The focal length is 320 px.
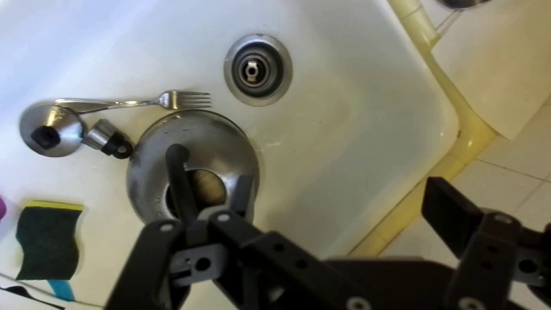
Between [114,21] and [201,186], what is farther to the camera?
[114,21]

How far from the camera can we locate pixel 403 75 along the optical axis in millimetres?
440

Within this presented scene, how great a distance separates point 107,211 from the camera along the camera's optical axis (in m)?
0.495

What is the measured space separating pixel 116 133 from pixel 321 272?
17.30 inches

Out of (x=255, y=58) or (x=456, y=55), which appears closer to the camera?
(x=456, y=55)

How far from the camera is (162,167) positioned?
0.394 meters

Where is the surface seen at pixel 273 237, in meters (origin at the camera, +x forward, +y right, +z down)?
(0.097, -0.001, 0.025)

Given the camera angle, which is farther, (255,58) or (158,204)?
(255,58)

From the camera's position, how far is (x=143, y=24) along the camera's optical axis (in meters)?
0.440

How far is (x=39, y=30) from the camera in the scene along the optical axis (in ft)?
1.323

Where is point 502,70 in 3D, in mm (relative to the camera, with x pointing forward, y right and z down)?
(402, 285, -109)

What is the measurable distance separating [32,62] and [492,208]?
0.598 meters

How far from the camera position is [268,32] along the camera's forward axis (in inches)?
19.33

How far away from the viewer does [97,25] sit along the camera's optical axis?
0.422 metres

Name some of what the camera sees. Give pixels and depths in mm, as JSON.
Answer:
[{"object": "drain", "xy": [258, 71], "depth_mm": 504}, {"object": "kettle", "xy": [215, 137], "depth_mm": 412}, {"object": "sponge", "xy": [49, 241], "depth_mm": 459}, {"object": "fork", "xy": [129, 103], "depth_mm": 460}]

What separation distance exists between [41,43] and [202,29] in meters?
0.205

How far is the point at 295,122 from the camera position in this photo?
54.0 centimetres

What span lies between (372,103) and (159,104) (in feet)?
1.130
